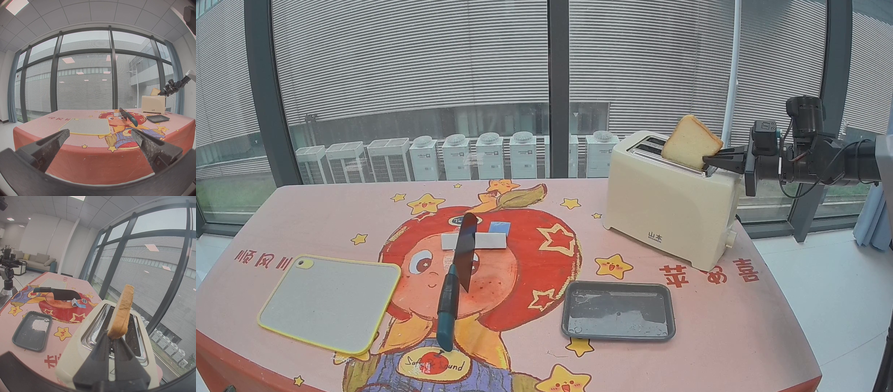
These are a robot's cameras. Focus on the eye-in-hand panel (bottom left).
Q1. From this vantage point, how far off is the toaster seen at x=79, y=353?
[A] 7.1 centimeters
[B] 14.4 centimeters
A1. [A] 7.1 centimeters

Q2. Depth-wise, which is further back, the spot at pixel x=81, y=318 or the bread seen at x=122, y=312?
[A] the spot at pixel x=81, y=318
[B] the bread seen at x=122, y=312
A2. [A] the spot at pixel x=81, y=318

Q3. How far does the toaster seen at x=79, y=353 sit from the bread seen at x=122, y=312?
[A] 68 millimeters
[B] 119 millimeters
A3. [A] 68 millimeters

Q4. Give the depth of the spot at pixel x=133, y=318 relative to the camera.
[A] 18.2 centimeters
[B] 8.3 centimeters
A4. [A] 18.2 centimeters

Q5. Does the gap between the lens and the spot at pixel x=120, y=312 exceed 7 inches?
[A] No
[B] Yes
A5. [A] No

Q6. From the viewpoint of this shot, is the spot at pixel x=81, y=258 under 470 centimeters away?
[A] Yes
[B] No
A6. [A] Yes

